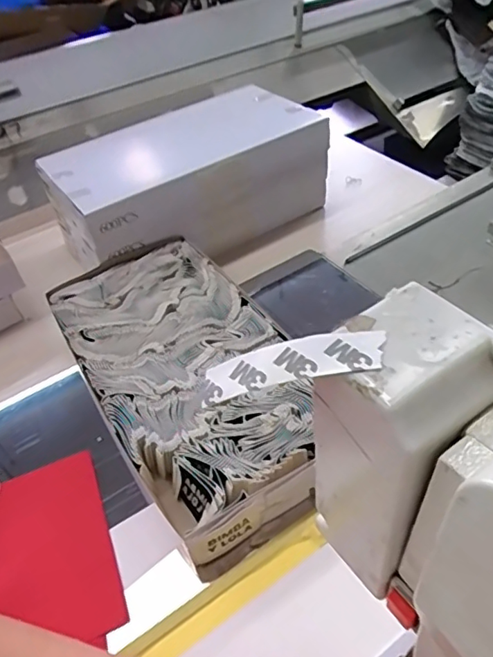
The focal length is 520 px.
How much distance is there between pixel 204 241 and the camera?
0.60 meters

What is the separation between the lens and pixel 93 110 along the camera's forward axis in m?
1.08

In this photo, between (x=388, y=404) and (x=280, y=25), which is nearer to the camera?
(x=388, y=404)

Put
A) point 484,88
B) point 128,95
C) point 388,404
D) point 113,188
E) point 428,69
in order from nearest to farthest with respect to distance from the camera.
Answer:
point 388,404, point 113,188, point 484,88, point 128,95, point 428,69

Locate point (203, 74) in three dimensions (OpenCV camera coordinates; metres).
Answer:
(-0.101, -0.595, 1.219)

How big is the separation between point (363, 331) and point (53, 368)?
1.430ft

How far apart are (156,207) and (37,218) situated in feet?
0.82

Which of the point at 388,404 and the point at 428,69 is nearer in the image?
the point at 388,404

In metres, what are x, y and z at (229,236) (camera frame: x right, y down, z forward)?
(-0.020, -0.109, 0.619)

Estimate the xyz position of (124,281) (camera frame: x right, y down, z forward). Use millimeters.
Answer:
(-126, -48, 536)

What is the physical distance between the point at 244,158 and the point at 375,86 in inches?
34.83

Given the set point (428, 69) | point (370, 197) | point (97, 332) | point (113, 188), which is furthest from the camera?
point (428, 69)

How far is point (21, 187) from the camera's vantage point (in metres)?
1.00

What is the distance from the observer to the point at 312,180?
0.65 metres

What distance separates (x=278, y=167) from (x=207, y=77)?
0.76m

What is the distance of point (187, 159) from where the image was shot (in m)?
0.67

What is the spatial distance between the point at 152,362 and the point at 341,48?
4.030 feet

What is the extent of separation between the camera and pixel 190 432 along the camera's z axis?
1.293ft

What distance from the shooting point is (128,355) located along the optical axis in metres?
0.46

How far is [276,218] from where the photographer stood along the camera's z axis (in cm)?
65.2

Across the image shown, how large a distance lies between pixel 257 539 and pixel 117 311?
9.86 inches

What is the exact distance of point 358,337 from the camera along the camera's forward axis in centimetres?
15.8

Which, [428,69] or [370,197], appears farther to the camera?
[428,69]
